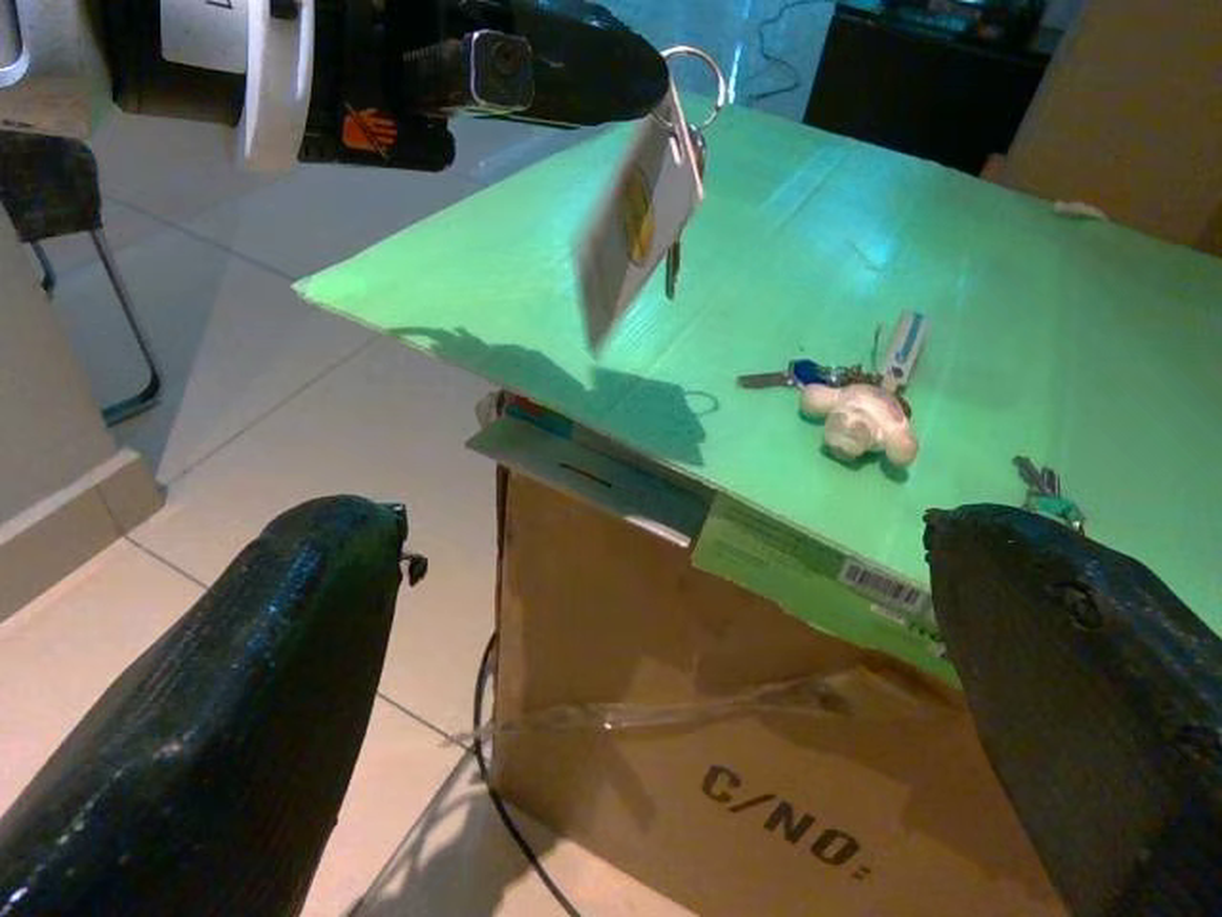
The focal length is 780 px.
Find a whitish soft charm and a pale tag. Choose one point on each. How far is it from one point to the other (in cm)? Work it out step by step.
Whitish soft charm: pixel (867, 421), depth ≈ 33.4 cm
Pale tag: pixel (638, 220), depth ≈ 25.0 cm
Offset across the image ≈ 11.8 cm
Depth offset = 33.4 - 25.0 = 8.4 cm
Total distance = √(offset across the image² + depth offset²) = √(11.8² + 8.4²) = 14.5 cm
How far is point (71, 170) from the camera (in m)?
0.920
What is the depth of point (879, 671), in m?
0.390
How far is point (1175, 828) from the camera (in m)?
0.060
